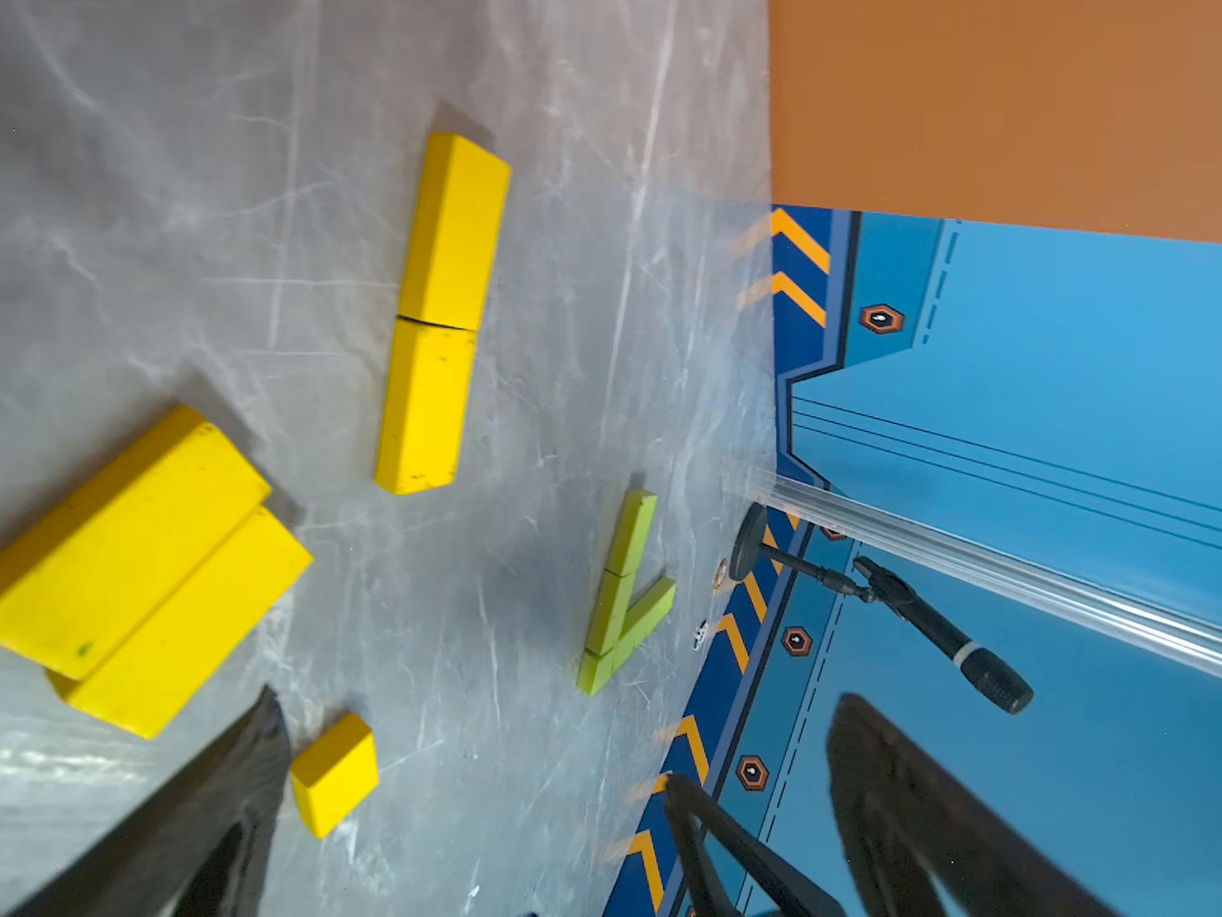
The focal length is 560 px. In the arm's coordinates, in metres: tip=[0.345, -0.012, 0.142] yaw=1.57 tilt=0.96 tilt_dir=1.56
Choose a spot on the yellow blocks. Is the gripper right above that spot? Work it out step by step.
Yellow blocks: pixel (130, 571)
Where the gripper would land: (229, 497)
Offset right in the picture ≈ -0.025 m
Offset up in the picture ≈ -0.006 m
Picture right, in the arm's axes = (cos(yaw), sin(yaw)) = (cos(1.57), sin(1.57)) = (0.001, 1.000)
Picture up, in the arm's axes = (-sin(yaw), cos(yaw)) = (-1.000, 0.001)
Move = offset right × picture right + offset up × picture up = -0.025 × (0.001, 1.000) + (-0.006) × (-1.000, 0.001) = (0.006, -0.025) m
Target = tip + move = (0.345, -0.012) + (0.006, -0.025) = (0.351, -0.037) m
Length of the move = √(0.006² + (-0.025)²) = 0.026 m
Lined up (within 0.02 m)? 0.026 ≥ 0.02, so no
